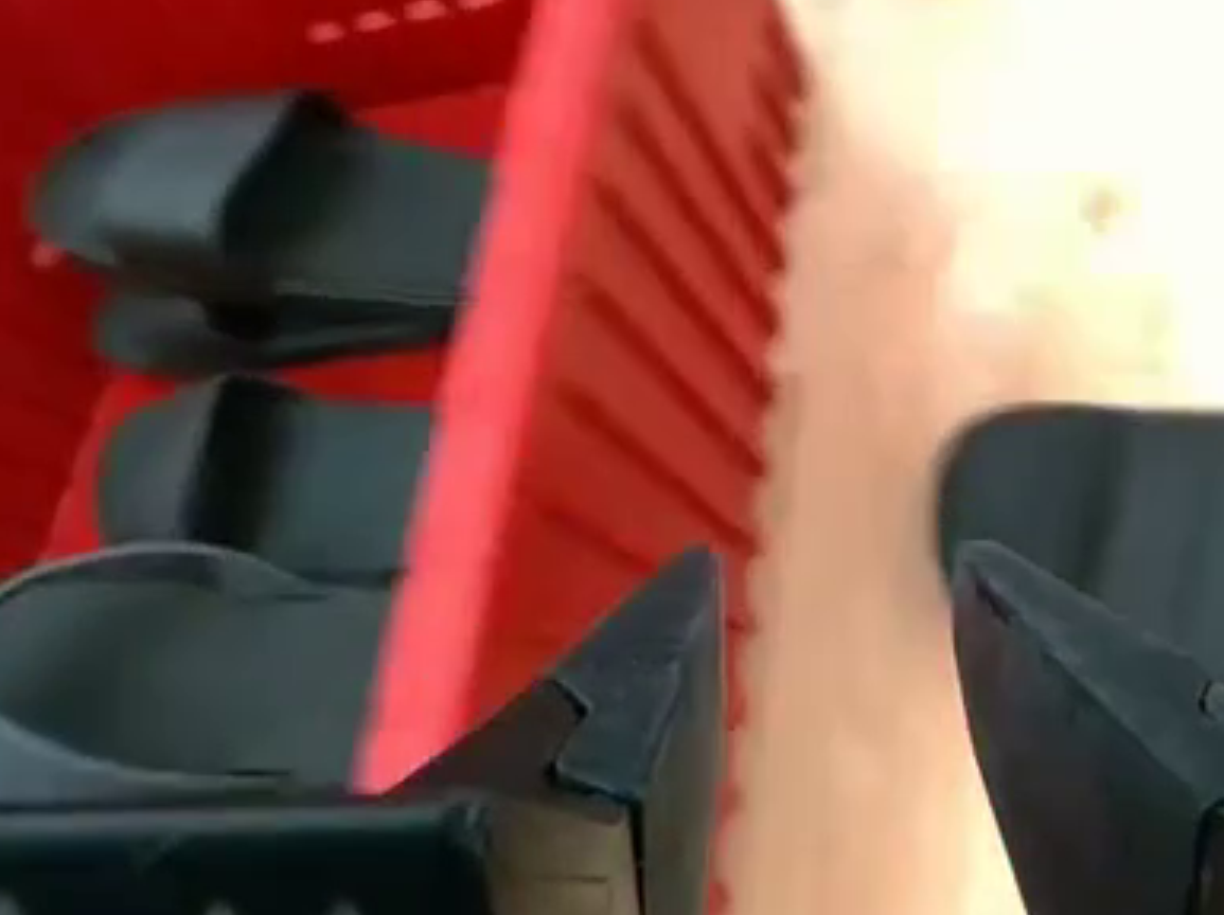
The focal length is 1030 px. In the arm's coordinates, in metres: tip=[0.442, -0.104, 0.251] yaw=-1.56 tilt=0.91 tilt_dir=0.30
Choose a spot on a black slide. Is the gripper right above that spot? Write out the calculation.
Black slide: at (259, 468)
Where the gripper would land: (1060, 831)
Error right in the image ≈ -0.322 m
Error up in the image ≈ 0.160 m
Image right, in the arm's axes = (cos(yaw), sin(yaw)) = (cos(-1.56), sin(-1.56)) = (0.011, -1.000)
Image up, in the arm's axes = (-sin(yaw), cos(yaw)) = (1.000, 0.011)
Move = error right · image right + error up · image up = -0.322 · (0.011, -1.000) + 0.160 · (1.000, 0.011) = (0.156, 0.324) m
Target = tip + move = (0.442, -0.104) + (0.156, 0.324) = (0.598, 0.220) m
Length of the move = √(0.156² + 0.324²) = 0.360 m
Lined up (within 0.02 m)? 0.360 ≥ 0.02, so no
